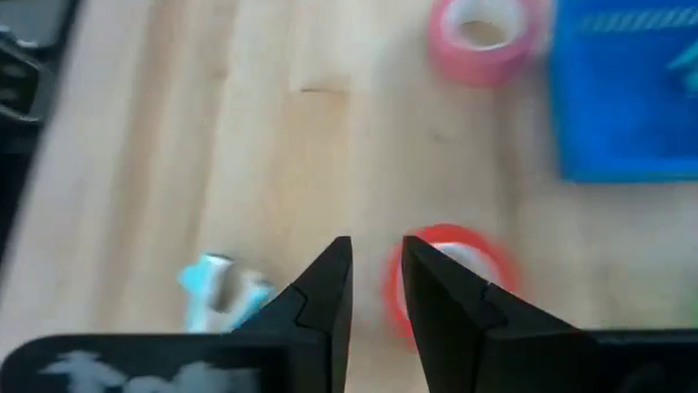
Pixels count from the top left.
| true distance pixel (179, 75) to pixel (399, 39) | 16.0 cm. |
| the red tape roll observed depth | 18.9 cm. |
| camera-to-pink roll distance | 24.0 cm. |
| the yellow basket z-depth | Yellow basket not visible. |
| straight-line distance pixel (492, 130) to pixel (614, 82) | 7.5 cm. |
